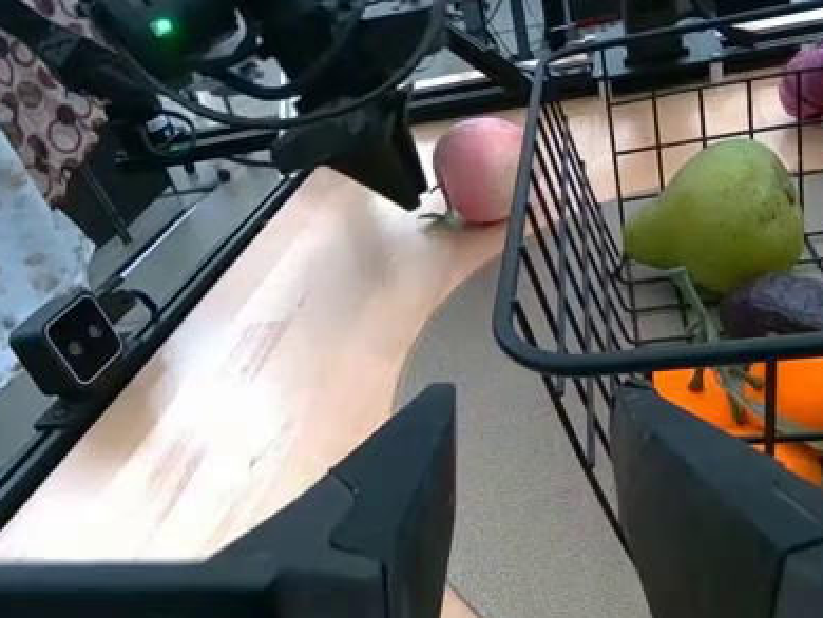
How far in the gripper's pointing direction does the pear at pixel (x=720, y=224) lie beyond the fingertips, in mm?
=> About 224 mm along the axis.
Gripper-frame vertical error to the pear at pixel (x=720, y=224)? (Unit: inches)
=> Shift 1.1 in down.
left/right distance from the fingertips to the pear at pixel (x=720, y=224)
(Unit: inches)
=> It's 4.2 in right.
